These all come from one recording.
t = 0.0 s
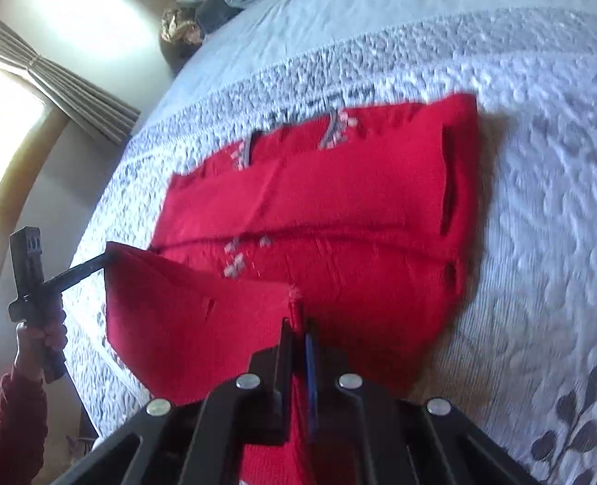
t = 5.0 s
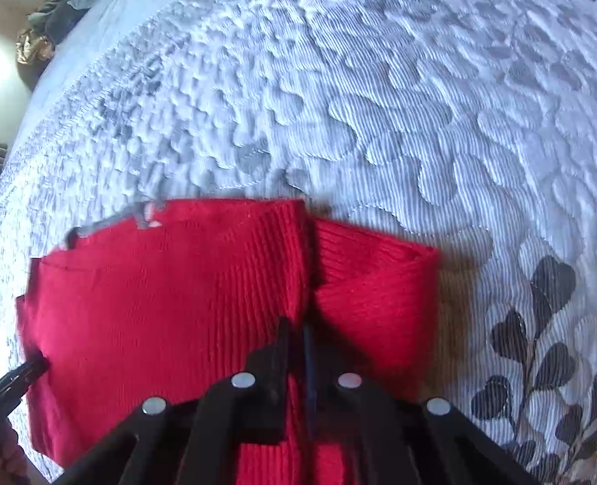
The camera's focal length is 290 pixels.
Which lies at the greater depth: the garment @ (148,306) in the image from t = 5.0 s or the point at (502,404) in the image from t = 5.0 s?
garment @ (148,306) in the image from t = 5.0 s

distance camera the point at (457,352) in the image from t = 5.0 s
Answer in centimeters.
9.2

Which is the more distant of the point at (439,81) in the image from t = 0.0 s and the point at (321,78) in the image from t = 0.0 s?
point at (321,78) in the image from t = 0.0 s

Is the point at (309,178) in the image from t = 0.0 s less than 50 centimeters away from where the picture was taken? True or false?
True.

